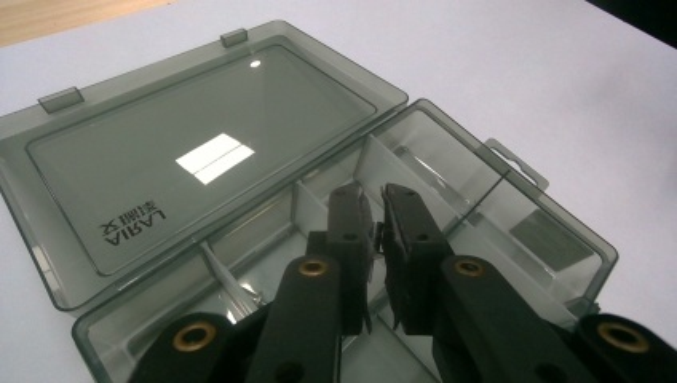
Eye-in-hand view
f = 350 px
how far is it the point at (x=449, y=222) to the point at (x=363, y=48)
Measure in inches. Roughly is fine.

I'd say 7 in.

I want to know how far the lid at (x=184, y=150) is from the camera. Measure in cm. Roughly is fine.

Depth: 20 cm.

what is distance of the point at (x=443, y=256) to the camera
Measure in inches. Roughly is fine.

Estimated at 3 in.

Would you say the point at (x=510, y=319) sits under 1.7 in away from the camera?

no

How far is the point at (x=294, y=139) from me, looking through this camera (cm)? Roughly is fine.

The camera is 22 cm from the point at (x=294, y=139).

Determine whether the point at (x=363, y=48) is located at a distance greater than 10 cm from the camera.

yes

